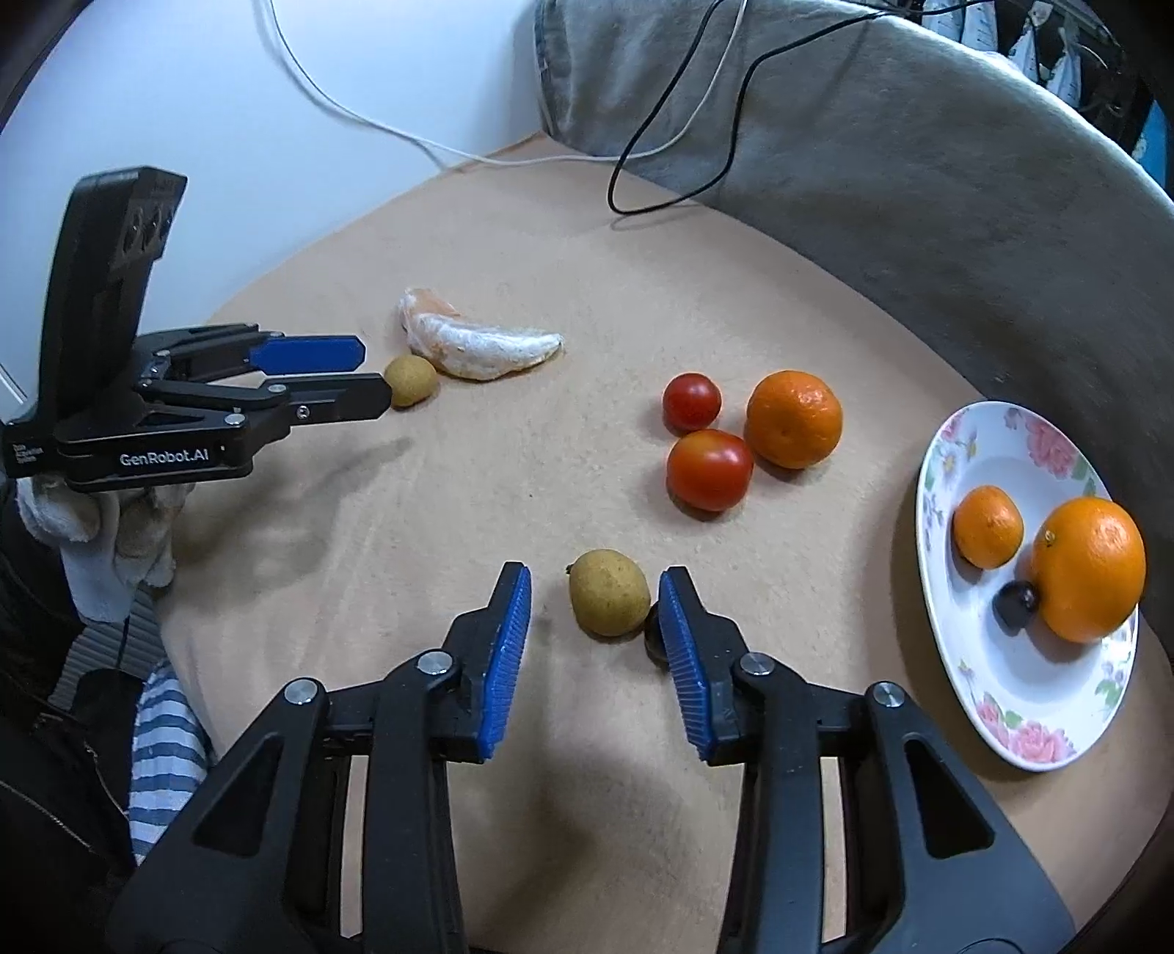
After img = np.flipud(img), which side of the medium orange at column 792, row 412 is the small tan round fruit at column 609, row 588 on, right or left? Left.
To push the small tan round fruit at column 609, row 588 away from the medium orange at column 792, row 412, which side of the small tan round fruit at column 609, row 588 does my hand go on, left or right, from the camera's view? Right.
Moving straight from the camera at a steady speed, which of the peeled pale segment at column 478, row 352 or the small tan round fruit at column 609, row 588 would be reached sooner? The small tan round fruit.
